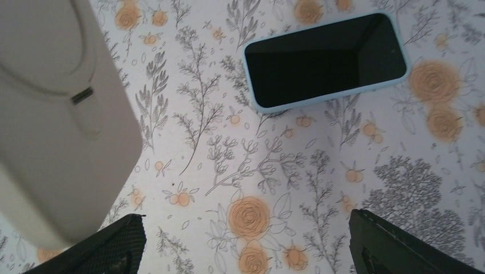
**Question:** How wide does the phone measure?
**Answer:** approx. 74 millimetres

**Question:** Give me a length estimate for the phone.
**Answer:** approx. 151 millimetres

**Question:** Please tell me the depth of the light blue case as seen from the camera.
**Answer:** approx. 231 millimetres

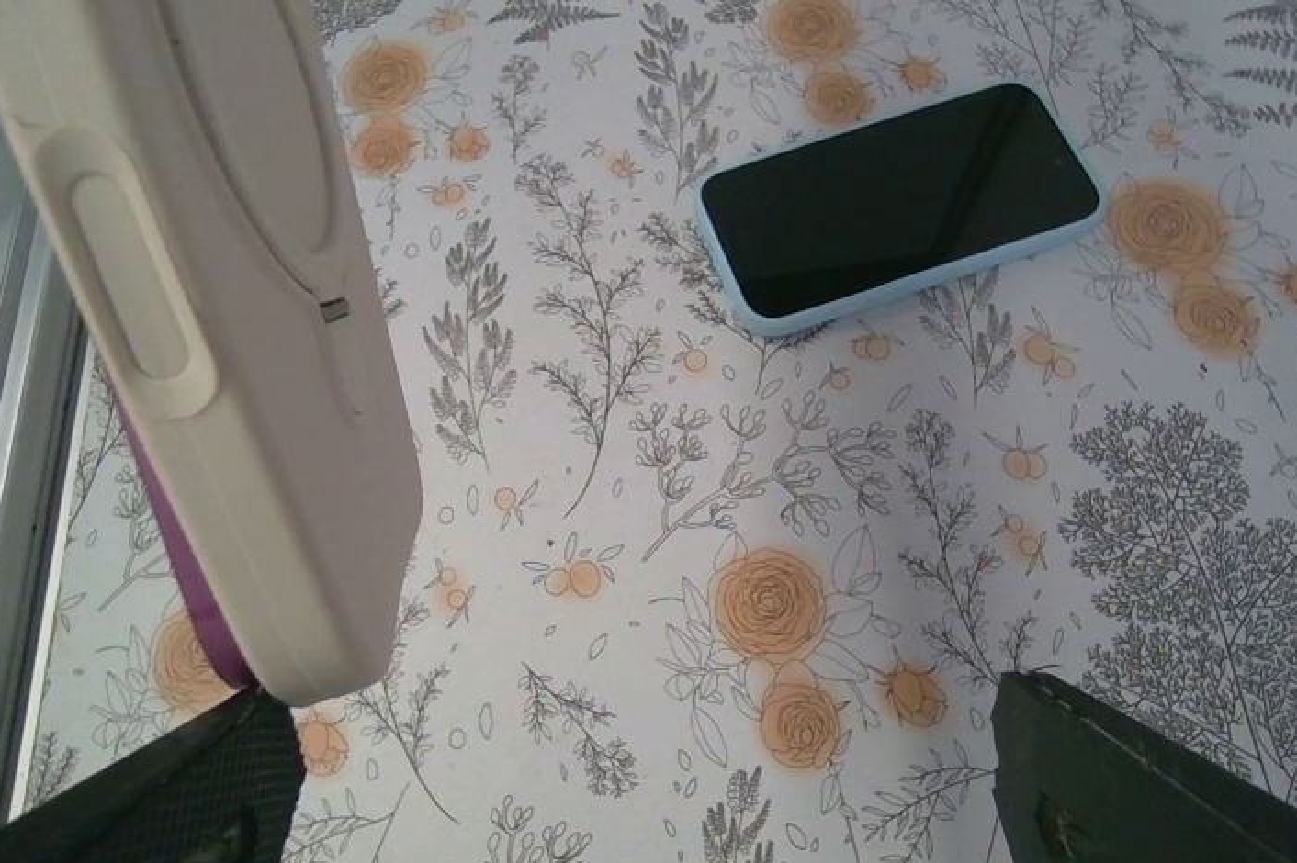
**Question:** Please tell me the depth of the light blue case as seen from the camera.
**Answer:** approx. 300 millimetres

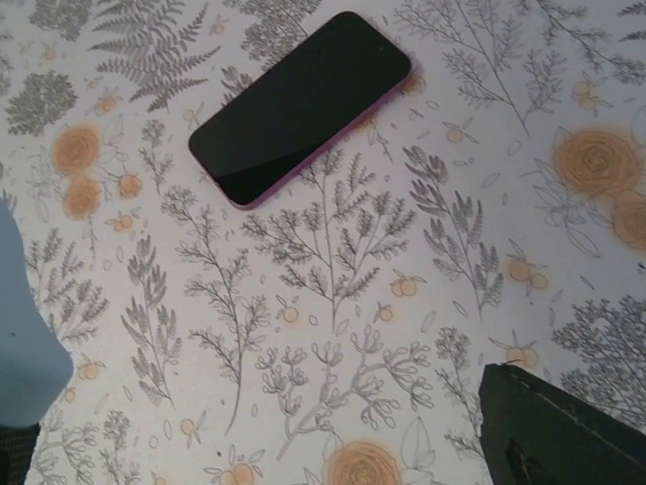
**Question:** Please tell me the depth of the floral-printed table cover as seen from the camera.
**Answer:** approx. 278 millimetres

